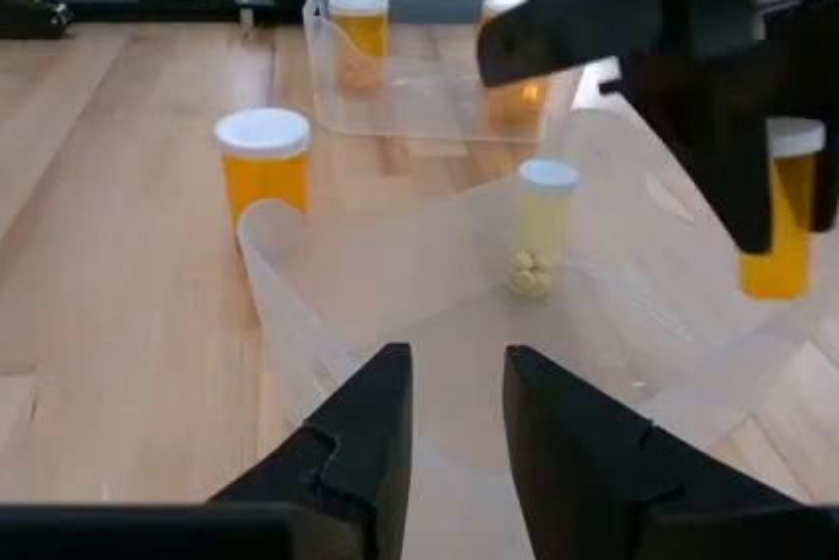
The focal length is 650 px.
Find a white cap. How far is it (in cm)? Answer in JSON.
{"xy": [260, 134], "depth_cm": 30.9}
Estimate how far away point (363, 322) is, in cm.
29.9
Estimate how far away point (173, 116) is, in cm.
48.1
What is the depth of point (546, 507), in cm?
8.4
